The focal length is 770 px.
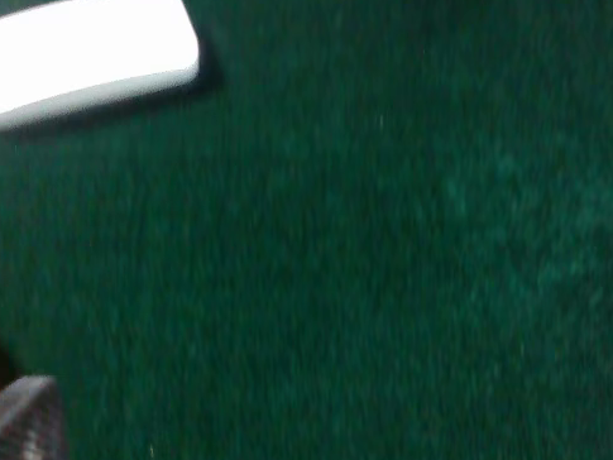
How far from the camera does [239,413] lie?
1.185 ft

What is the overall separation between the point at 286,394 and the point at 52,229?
154 mm

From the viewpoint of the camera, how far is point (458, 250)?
40.3 centimetres

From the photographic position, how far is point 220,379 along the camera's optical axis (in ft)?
1.211

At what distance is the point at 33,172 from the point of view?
1.413 ft

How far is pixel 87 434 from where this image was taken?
358 millimetres

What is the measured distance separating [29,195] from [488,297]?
0.819 ft

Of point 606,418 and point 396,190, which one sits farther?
point 396,190

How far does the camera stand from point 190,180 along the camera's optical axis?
427mm

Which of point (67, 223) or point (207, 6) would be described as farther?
point (207, 6)

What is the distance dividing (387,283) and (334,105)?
120mm

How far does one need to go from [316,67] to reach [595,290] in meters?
0.208

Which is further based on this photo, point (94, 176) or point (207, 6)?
point (207, 6)

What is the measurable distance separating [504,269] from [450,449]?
9.9 cm

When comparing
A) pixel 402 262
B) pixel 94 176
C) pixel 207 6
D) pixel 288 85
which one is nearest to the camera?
pixel 402 262

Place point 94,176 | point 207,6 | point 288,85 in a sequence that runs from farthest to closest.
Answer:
1. point 207,6
2. point 288,85
3. point 94,176

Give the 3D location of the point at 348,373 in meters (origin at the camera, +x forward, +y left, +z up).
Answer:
(0.370, -0.020, -0.069)

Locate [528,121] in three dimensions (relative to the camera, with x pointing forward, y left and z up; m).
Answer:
(0.447, -0.130, 0.063)

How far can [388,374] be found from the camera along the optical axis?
0.370 m

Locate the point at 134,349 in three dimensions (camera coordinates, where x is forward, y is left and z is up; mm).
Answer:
(378, 83, -58)

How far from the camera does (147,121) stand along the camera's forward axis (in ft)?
1.473

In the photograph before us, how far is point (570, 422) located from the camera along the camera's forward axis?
1.174 feet

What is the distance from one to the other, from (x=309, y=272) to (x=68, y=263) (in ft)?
0.403
